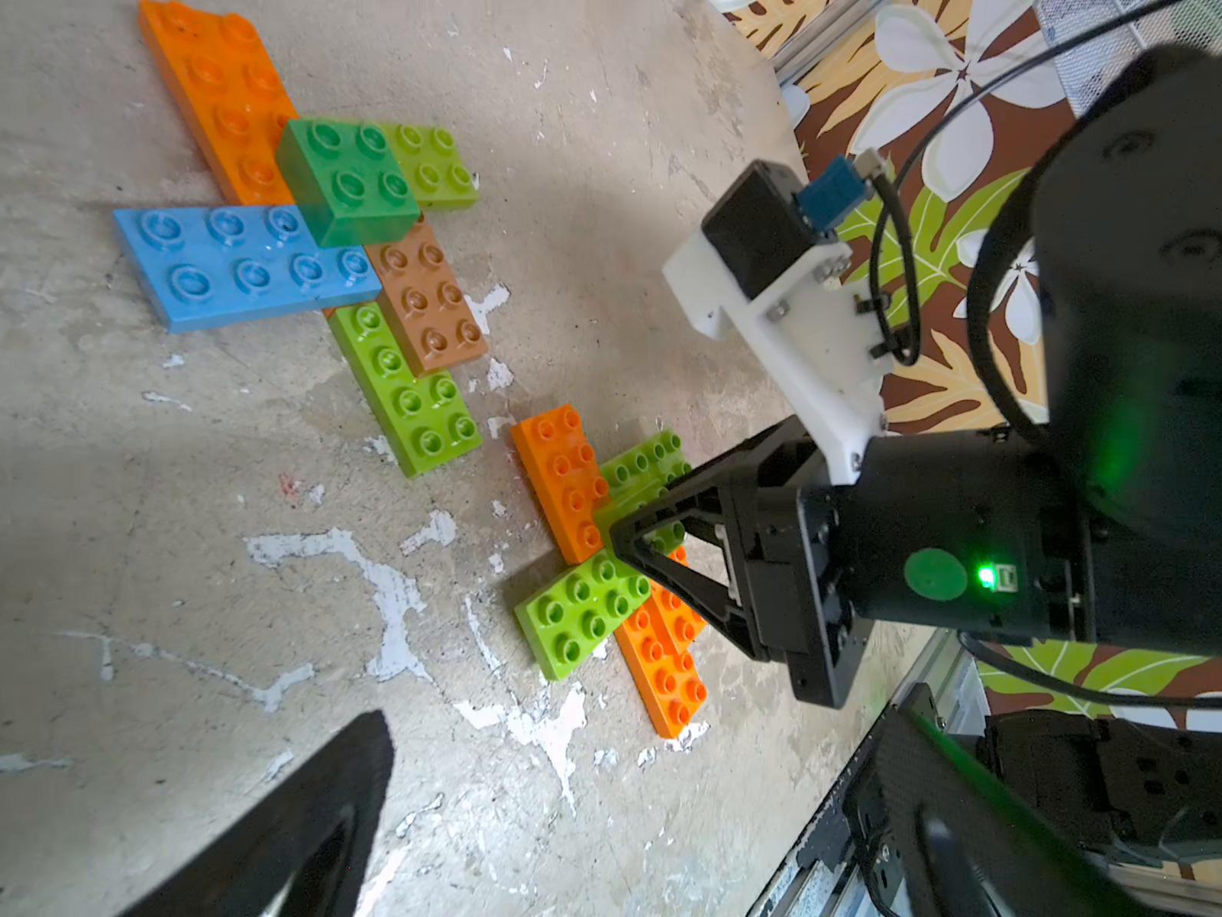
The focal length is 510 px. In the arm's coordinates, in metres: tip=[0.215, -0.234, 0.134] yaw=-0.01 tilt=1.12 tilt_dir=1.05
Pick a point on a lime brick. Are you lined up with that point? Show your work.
Lime brick: at (428, 425)
Where the gripper would land if lowered vertically: (385, 725)
Error right in the image: about -0.009 m (measured parallel to the ground, though from here the point appears right of the landing spot)
Error up in the image: about 0.099 m
Image right, in the arm's axes = (cos(yaw), sin(yaw)) = (cos(-0.01), sin(-0.01)) = (1.000, -0.010)
Image up, in the arm's axes = (-sin(yaw), cos(yaw)) = (0.010, 1.000)
Move = error right * image right + error up * image up = -0.009 * (1.000, -0.010) + 0.099 * (0.010, 1.000) = (-0.008, 0.099) m
Goal = tip + move = (0.215, -0.234) + (-0.008, 0.099) = (0.207, -0.135) m
Length of the move = sqrt((-0.008)^2 + 0.099^2) = 0.099 m
Lined up (within 0.02 m)? 0.099 >= 0.02, so no
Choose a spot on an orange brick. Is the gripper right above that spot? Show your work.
Orange brick: at (218, 71)
Where the gripper would land if lowered vertically: (385, 725)
Error right in the image: about -0.101 m
Error up in the image: about 0.181 m
Image right, in the arm's axes = (cos(yaw), sin(yaw)) = (cos(-0.01), sin(-0.01)) = (1.000, -0.010)
Image up, in the arm's axes = (-sin(yaw), cos(yaw)) = (0.010, 1.000)
Move = error right * image right + error up * image up = -0.101 * (1.000, -0.010) + 0.181 * (0.010, 1.000) = (-0.099, 0.182) m
Goal = tip + move = (0.215, -0.234) + (-0.099, 0.182) = (0.116, -0.052) m
Length of the move = sqrt((-0.099)^2 + 0.182^2) = 0.207 m
Lined up (within 0.02 m)? 0.207 >= 0.02, so no
